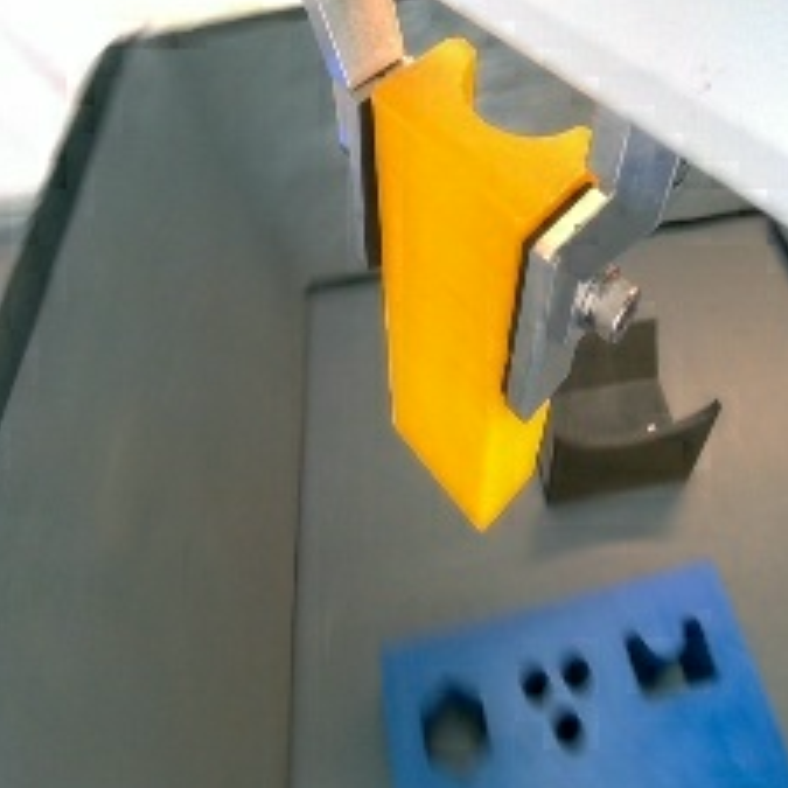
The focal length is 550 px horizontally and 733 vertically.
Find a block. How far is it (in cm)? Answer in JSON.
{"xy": [625, 723], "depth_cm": 32.9}
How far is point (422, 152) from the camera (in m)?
0.12
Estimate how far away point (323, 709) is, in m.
0.40
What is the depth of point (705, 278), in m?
0.55
